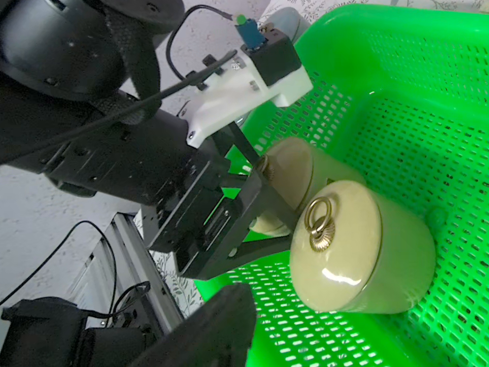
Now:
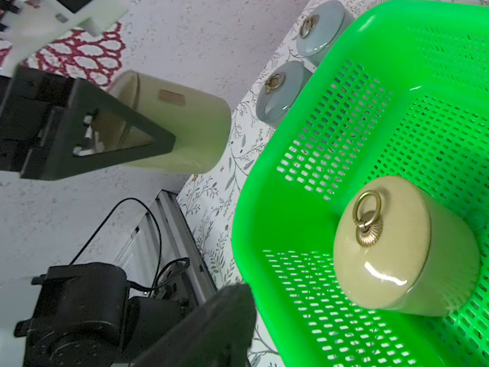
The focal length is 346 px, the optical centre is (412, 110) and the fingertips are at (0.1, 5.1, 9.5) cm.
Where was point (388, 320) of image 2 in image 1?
[354, 323]
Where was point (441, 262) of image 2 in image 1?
[400, 260]
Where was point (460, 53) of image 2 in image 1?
[413, 56]
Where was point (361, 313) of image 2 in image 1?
[327, 319]
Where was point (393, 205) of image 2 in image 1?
[344, 210]
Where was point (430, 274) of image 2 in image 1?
[389, 273]
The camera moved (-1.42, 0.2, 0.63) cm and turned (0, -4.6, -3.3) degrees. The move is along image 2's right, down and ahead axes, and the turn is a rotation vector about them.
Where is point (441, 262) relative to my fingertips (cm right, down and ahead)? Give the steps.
Same point in image 1: (400, 260)
Lens distortion: small
With the camera's turn undone = (400, 260) rotated by (0, 4.6, 3.3) degrees = (419, 260)
Disparity in x = 419 − 441 = -22 px
Pixels from centre = 419 − 412 = 7 px
Depth = (focal length × move right − pixels from centre × move ahead) ÷ disparity = (346 × (-1.42) − 7 × 0.63) ÷ (-22) = (-491.32 − 4.41) ÷ (-22) = -495.73 ÷ (-22) = 22.5 cm
Right of the camera ≈ 1.9 cm
Down from the camera ≈ 9.2 cm
Offset = (right, down, depth) − fingertips = (1.9, 9.2, 22.5) − (0.1, 5.1, 9.5) = (1.8, 4.1, 13.0) cm
Between the fingers? no
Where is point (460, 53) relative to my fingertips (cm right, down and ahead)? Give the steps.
Same point in image 1: (413, 56)
Lens distortion: small
With the camera's turn undone = (413, 56) rotated by (0, 4.6, 3.3) degrees = (444, 57)
Disparity in x = 444 − 460 = -16 px
Pixels from centre = 444 − 412 = 32 px
Depth = (focal length × move right − pixels from centre × move ahead) ÷ disparity = (346 × (-1.42) − 32 × 0.63) ÷ (-16) = (-491.32 − 20.16) ÷ (-16) = -511.48 ÷ (-16) = 32.0 cm
Right of the camera ≈ 4.4 cm
Down from the camera ≈ -4.8 cm
Offset = (right, down, depth) − fingertips = (4.4, -4.8, 32.0) − (0.1, 5.1, 9.5) = (4.3, -9.9, 22.5) cm
Between the fingers? no
